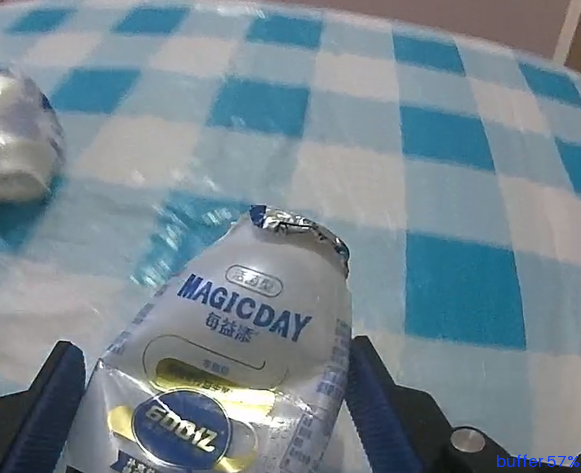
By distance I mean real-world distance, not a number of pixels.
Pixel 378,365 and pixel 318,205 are 12.7 cm apart.
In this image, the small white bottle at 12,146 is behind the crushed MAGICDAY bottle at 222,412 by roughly 10.5 cm.
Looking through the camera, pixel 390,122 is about 27.6 cm away.
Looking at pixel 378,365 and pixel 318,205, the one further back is pixel 318,205.
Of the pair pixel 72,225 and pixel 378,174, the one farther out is pixel 378,174.
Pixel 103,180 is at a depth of 22.6 cm.
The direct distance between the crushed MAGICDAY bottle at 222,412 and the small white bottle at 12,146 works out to 17.9 cm.
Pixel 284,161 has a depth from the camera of 24.5 cm.
